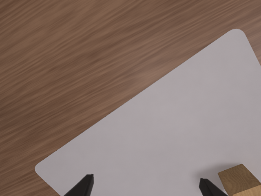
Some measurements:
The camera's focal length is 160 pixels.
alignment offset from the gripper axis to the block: 0.114 m right / 0.070 m down
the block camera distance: 0.180 m
